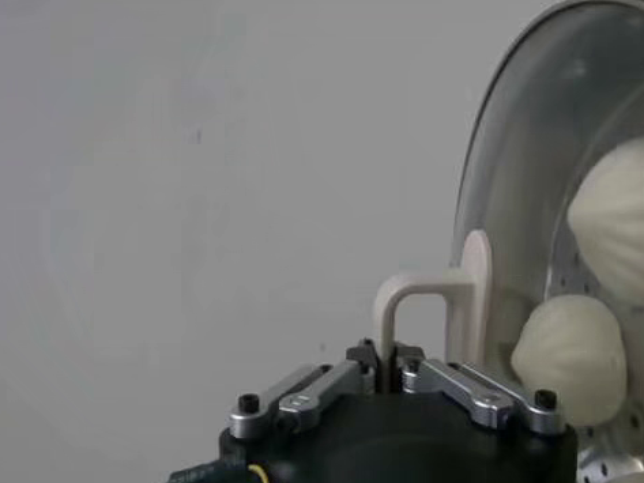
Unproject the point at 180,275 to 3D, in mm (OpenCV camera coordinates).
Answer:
(-152, 37, 497)

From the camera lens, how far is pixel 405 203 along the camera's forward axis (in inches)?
18.91

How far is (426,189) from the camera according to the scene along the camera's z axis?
47.9cm

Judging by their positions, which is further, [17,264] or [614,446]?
[17,264]

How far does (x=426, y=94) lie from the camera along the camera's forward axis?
475 millimetres

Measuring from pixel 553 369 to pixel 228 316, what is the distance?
346mm

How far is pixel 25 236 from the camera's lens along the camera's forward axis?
19.84 inches

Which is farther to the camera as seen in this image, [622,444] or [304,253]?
[304,253]

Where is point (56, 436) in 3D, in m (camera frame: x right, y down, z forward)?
(-0.293, 0.216, 0.516)

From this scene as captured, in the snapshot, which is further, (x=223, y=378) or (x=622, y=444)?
(x=223, y=378)

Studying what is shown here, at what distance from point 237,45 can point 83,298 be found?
0.32 m

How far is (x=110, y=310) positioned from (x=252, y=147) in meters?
0.23

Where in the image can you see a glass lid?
[533,143]

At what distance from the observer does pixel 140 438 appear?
51.0cm

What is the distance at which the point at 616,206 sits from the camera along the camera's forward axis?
0.562 ft

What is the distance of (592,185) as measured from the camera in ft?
0.66

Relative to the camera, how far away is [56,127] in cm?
49.5

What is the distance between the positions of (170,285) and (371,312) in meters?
0.22
